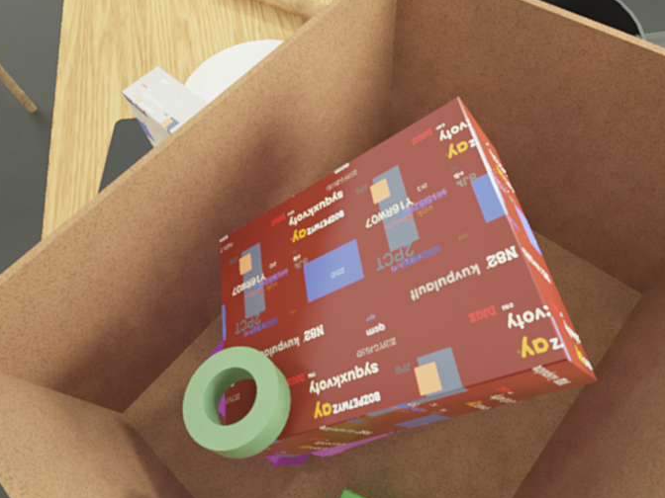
(1) depth from camera for the spot at pixel x=305, y=485
Answer in a sentence.
Solution: The spot at pixel x=305, y=485 lies at roughly 0.384m from the camera.
(2) how far away is the box at x=397, y=292 from the spot at pixel x=501, y=391
Answer in a sentence.
Solution: In the real scene, the spot at pixel x=501, y=391 and the box at x=397, y=292 are separated by 0.067m, point to point.
(3) How far does the camera sit from the spot at pixel x=142, y=94? Answer in a sentence.
Solution: From the viewpoint of this photo, the spot at pixel x=142, y=94 is 0.360m away.
(4) Not the pixel distance, the real one: how far is the spot at pixel x=142, y=94 from the spot at pixel x=138, y=475? Answer in a sentence.
Solution: Taking depth into account, the spot at pixel x=142, y=94 and the spot at pixel x=138, y=475 are 0.281m apart.
(5) In this image, which is closer: the box at x=397, y=292 or the spot at pixel x=138, y=475? Answer in a sentence.
Solution: Between the box at x=397, y=292 and the spot at pixel x=138, y=475, the one more in the foreground is the box at x=397, y=292.
(6) The spot at pixel x=323, y=167: less than 0.3m from camera? (Y/N)
Solution: N
(7) Is the spot at pixel x=11, y=271 in excess of 0.15m from the lens? (Y/N)
Solution: Y
